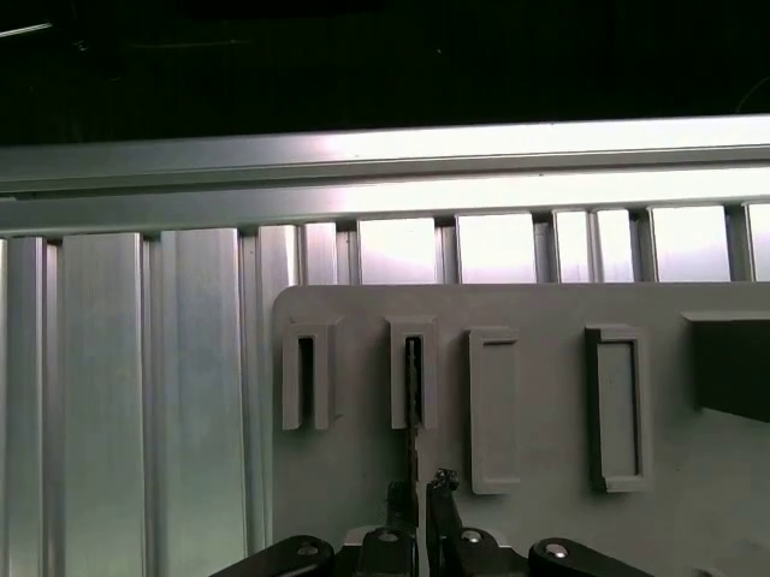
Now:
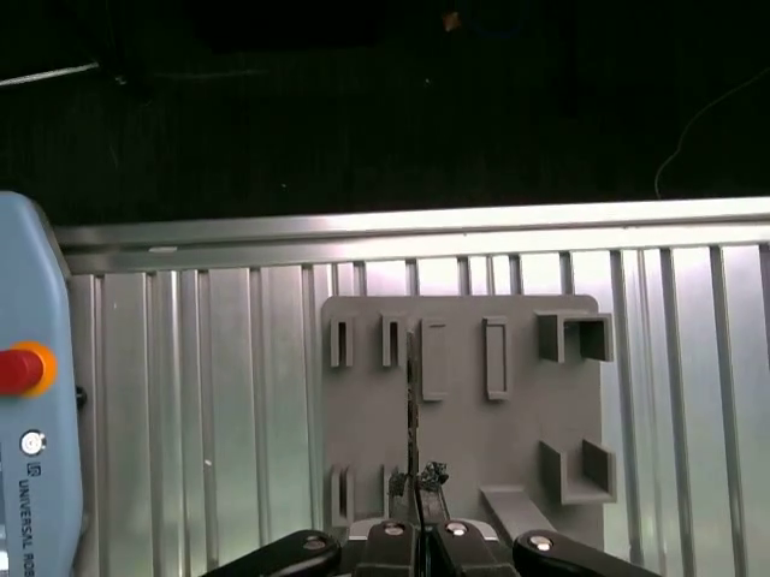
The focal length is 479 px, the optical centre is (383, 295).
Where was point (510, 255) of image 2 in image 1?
[632, 209]
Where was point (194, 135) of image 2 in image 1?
[170, 114]
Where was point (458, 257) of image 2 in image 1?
[535, 213]
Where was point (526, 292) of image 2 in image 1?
[663, 277]
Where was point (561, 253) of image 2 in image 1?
[727, 205]
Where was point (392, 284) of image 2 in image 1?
[410, 262]
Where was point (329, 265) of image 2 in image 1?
[289, 226]
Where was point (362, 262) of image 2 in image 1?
[353, 221]
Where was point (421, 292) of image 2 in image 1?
[465, 278]
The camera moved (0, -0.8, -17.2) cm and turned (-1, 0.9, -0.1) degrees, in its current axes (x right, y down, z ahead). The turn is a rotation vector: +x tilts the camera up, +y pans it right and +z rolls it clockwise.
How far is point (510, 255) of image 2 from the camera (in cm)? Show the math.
Match in image 1: (632, 209)
Lens distortion: small
Corrected for the turn = (632, 209) rotated by (1, -0.9, 0.1) degrees = (623, 201)
Shift in x = 623 - 510 = 113 px
Pixels from centre = 623 - 383 = 240 px
Depth = (focal length · move right - pixels from centre · move ahead) / shift = (479 · 0 - 240 · (-17.2)) / 113 = (0 - (-4128)) / 113 = 4128 / 113 = 36.5 cm
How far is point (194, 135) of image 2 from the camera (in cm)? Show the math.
Match in image 1: (170, 114)
Lens distortion: small
Corrected for the turn = (170, 114) rotated by (1, -0.9, 0.1) degrees = (160, 103)
Shift in x = 160 - 194 = -34 px
Pixels from centre = 160 - 383 = -223 px
Depth = (focal length · move right - pixels from centre · move ahead) / shift = (479 · 0 - (-223) · (-17.2)) / (-34) = (0 - 3835.6) / (-34) = -3835.6 / (-34) = 112.8 cm
